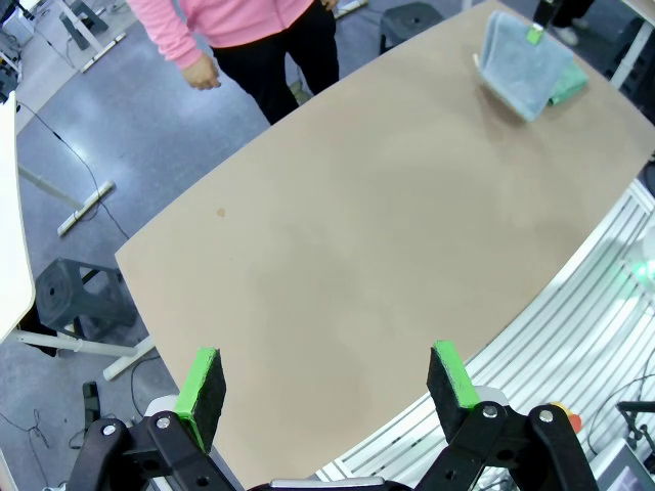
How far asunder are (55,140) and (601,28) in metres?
4.127

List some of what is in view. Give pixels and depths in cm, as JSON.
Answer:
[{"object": "towels", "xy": [522, 73], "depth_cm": 56.4}]

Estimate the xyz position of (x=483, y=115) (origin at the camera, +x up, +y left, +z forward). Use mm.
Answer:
(285, -324, 689)

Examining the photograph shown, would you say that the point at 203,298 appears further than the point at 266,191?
No

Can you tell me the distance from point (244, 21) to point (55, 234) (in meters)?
1.932

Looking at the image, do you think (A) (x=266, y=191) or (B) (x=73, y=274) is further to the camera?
(B) (x=73, y=274)

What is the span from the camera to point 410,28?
4.545 feet

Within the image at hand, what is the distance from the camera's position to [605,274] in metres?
0.677

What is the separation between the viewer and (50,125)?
7.556 feet

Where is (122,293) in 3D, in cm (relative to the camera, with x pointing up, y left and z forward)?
(-20.9, 105.2, 170.2)

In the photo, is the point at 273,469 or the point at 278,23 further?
the point at 278,23

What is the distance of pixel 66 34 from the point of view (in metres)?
2.523

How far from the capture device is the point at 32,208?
206.3 cm

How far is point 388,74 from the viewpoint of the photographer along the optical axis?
0.756 m

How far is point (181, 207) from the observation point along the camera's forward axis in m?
0.738

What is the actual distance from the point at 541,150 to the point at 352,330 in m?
0.516

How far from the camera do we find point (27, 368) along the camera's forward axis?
1.708m

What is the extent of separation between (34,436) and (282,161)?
2.336 metres
